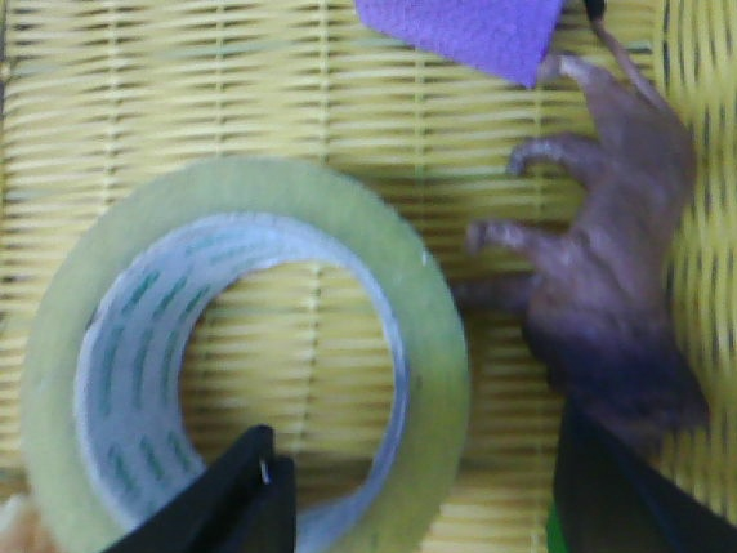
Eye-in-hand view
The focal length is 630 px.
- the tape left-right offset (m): 0.078 to the left
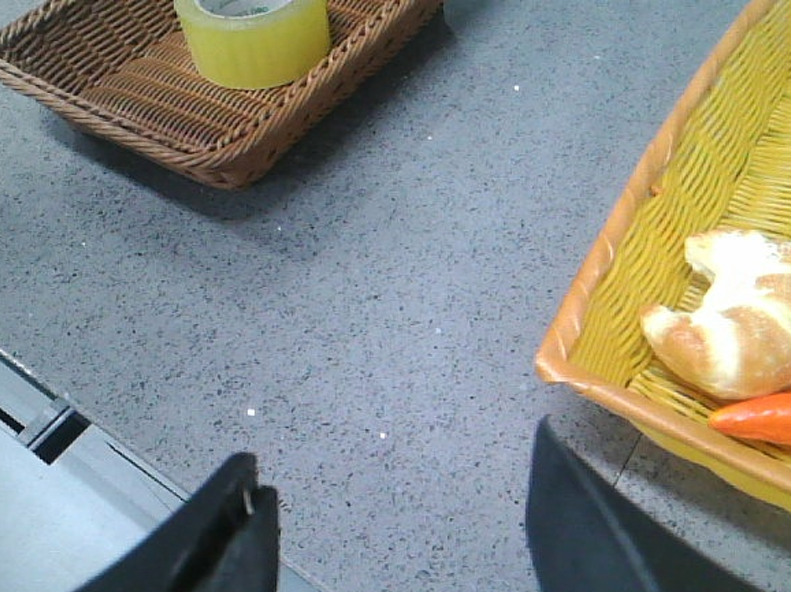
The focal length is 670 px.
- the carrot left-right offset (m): 0.173 to the right
